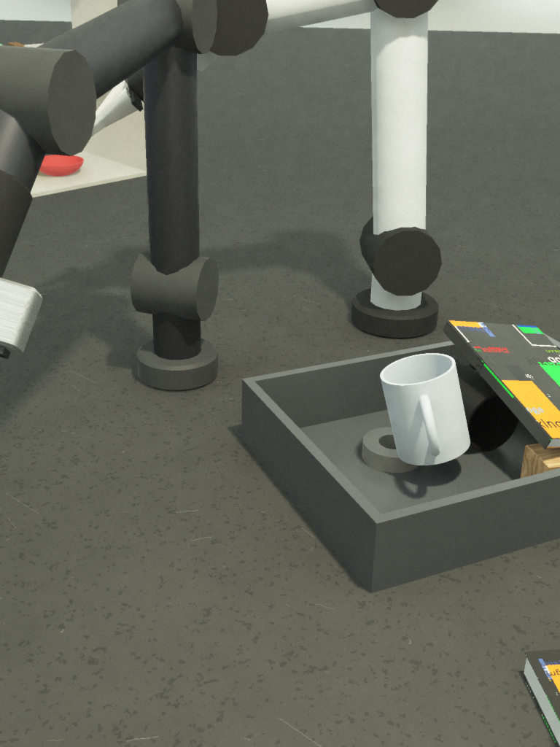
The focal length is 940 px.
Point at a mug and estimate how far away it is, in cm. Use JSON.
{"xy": [426, 408], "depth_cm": 91.4}
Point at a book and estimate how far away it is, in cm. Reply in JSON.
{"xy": [516, 371], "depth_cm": 102.1}
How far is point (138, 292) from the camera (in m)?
1.14
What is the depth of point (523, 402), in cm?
97.0
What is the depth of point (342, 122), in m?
2.74
